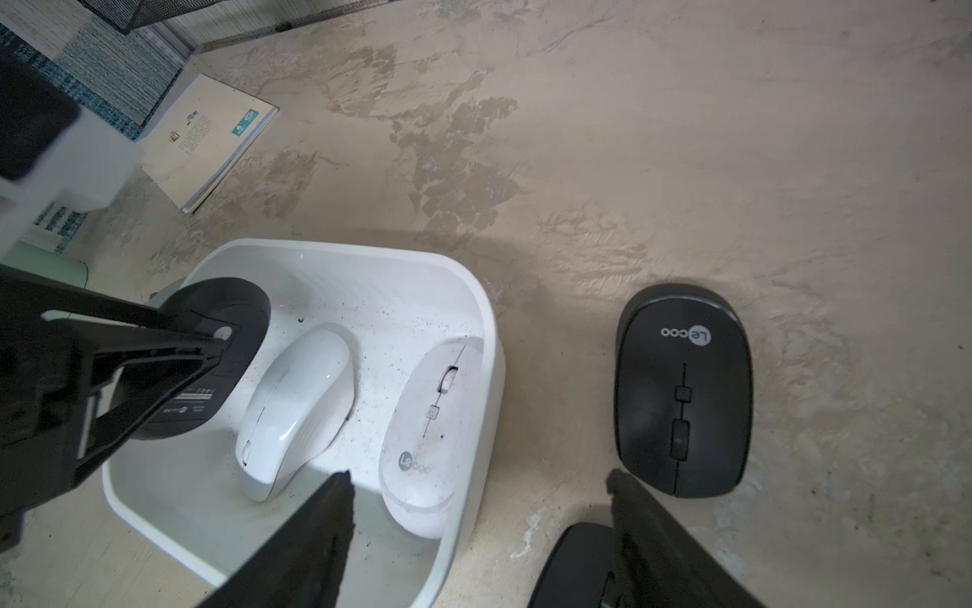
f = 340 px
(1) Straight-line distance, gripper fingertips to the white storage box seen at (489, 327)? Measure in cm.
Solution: Approximately 7.6 cm.
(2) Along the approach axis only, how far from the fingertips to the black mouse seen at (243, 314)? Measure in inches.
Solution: Still 4.5 in.
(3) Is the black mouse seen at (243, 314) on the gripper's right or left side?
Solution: Hmm, left.
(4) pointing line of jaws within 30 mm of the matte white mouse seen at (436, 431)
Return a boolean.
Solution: False
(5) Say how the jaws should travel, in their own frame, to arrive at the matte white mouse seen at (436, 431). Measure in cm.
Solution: Measured from the fingertips in the gripper frame, the matte white mouse seen at (436, 431) lies 2.5 cm left, 5.5 cm down and 7.5 cm forward.
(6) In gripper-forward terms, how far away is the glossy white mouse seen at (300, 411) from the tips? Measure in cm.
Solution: 10.7 cm from the fingertips.
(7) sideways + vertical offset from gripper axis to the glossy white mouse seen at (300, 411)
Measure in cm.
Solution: The gripper should go 12.0 cm left and 7.3 cm down.
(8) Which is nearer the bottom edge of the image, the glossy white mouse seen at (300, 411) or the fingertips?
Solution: The fingertips are nearer the bottom of the image than the glossy white mouse seen at (300, 411).
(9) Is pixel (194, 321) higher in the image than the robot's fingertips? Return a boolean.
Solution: True.
